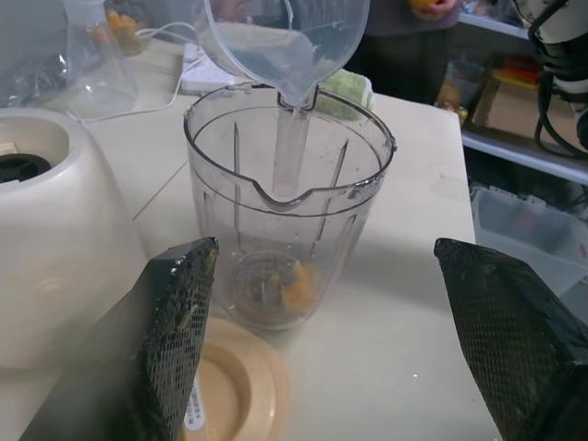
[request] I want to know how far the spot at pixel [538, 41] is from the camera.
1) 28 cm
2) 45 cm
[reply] 1)
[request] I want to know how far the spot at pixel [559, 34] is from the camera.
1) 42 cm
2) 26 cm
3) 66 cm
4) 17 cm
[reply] 2)
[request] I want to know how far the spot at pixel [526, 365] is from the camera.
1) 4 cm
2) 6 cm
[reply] 2)
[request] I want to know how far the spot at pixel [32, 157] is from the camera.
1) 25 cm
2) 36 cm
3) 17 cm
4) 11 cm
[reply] 1)
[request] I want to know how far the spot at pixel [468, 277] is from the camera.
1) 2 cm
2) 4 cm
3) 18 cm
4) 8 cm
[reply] 4)
